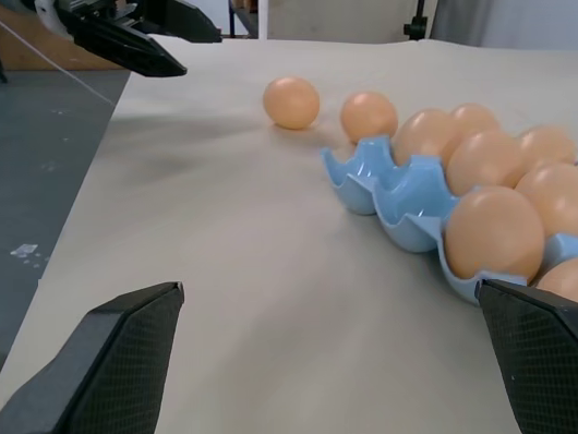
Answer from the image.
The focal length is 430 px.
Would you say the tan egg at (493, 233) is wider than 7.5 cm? no
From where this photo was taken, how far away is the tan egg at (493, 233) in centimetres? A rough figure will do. 18 cm
